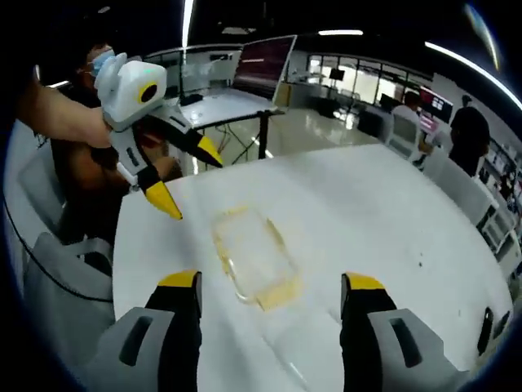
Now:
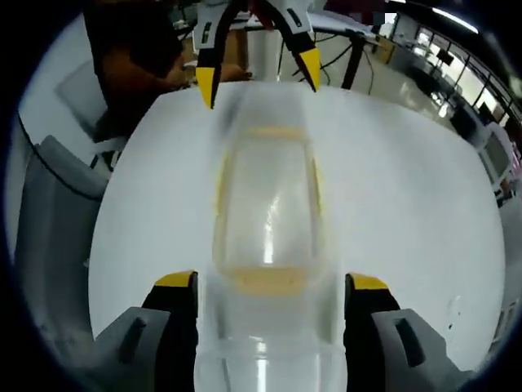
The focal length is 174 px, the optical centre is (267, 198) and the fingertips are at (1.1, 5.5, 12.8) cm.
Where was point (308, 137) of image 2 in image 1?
[257, 206]
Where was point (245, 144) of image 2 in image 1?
[220, 226]
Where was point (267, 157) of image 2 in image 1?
[239, 230]
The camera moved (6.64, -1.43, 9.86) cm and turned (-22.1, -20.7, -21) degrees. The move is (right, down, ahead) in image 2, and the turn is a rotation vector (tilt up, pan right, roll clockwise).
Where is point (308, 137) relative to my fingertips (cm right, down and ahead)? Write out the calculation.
Same point in image 1: (257, 206)
Lens distortion: too large to triangulate
Depth ~ 22.9 cm
Right of the camera ~ 5.7 cm
Down from the camera ~ -8.6 cm
From the fingertips = (right, down, depth) - fingertips = (5.7, -8.6, 22.9) - (1.1, 5.5, 12.8) = (4.6, -14.1, 10.1) cm
Would the fingertips close on that exact spot? no
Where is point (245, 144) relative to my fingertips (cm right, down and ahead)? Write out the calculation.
Same point in image 1: (220, 226)
Lens distortion: small
With the camera's turn undone = (220, 226) rotated by (22.1, 20.7, 21) degrees = (289, 152)
Parallax in x = 289 - 245 = 44 px
Pixels from centre = 289 - 267 = 22 px
Depth = (focal length * move right - pixels from centre * move ahead) / parallax = (174 * 6.64 - 22 * 9.86) / 44 = (1155.36 - 216.92) / 44 = 938.44 / 44 = 21.3 cm
Right of the camera ~ -2.9 cm
Down from the camera ~ -7.0 cm
From the fingertips = (right, down, depth) - fingertips = (-2.9, -7.0, 21.3) - (1.1, 5.5, 12.8) = (-4.0, -12.5, 8.5) cm
Would the fingertips close on that exact spot? no
